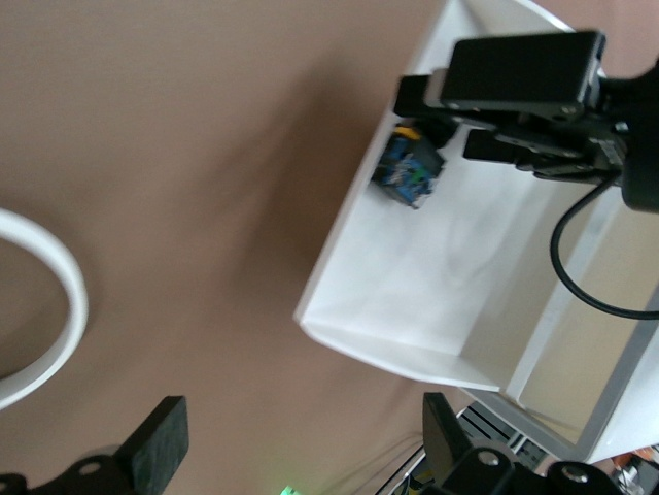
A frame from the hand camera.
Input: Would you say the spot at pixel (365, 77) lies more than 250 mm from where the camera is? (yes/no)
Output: yes
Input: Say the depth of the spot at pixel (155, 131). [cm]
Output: 32.1 cm
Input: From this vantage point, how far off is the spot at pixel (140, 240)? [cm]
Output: 34.3 cm
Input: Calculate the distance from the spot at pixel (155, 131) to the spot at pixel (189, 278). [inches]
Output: 5.4 in
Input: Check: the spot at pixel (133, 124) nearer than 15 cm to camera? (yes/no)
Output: no
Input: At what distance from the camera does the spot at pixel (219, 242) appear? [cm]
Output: 38.5 cm
